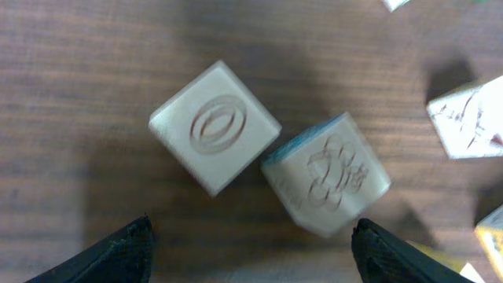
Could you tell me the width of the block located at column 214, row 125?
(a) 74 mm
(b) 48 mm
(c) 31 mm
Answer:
c
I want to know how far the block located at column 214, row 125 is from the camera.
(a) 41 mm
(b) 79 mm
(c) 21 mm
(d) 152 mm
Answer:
b
